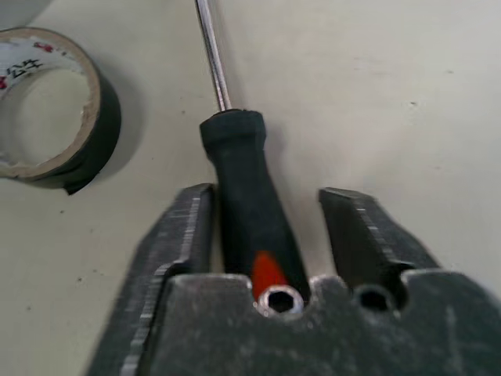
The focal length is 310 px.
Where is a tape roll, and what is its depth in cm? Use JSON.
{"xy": [34, 52], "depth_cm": 11.5}
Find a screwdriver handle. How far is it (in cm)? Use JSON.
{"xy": [260, 248], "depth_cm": 9.1}
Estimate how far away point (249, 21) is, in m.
0.127
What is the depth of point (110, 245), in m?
0.109
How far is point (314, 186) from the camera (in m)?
0.113
